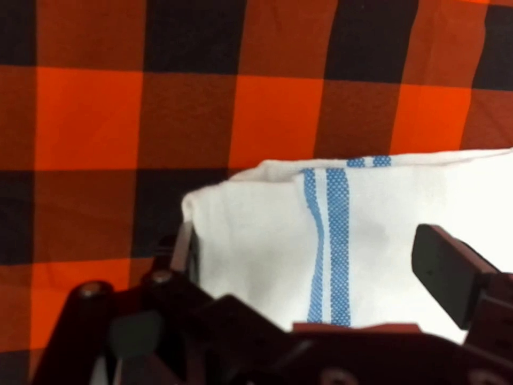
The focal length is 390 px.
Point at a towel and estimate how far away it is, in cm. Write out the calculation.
Pixel: (385, 214)
Opposite edges: (370, 157), (379, 323)
Apparent size = √((379 − 370)² + (323 − 157)²) = 166 px
Actual size ≈ 8.6 cm
Depth = focal length × actual size ÷ apparent size = 390 × 8.6 ÷ 166 = 20.2 cm
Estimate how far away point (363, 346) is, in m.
0.09
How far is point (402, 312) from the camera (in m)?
0.20
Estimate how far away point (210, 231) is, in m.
0.17
